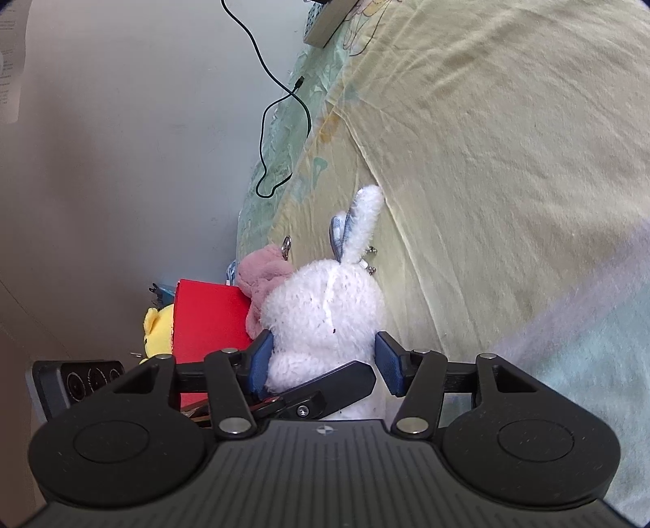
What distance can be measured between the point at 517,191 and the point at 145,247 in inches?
41.02

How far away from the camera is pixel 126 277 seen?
3.282 ft

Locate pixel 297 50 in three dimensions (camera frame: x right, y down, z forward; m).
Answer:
(-0.057, -0.420, 0.492)

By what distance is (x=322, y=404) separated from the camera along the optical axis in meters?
0.11

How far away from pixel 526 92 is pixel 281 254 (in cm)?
31.0

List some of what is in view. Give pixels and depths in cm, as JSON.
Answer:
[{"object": "yellow plush", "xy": [157, 333], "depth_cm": 30.8}]

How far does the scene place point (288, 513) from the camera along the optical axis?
3.5 cm

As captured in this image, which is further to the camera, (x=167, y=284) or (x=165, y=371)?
(x=167, y=284)

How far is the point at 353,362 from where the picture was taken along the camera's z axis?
0.11 meters

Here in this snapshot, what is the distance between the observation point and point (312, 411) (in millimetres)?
104

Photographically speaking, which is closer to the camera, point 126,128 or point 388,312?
point 388,312

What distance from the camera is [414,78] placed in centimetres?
17.3

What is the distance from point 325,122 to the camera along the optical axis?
305 mm

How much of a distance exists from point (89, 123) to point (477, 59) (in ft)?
2.56

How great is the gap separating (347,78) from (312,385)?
0.29 metres

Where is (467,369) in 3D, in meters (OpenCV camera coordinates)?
(0.043, 0.033, 0.082)

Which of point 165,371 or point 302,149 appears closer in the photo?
point 165,371

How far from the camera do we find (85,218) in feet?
2.38
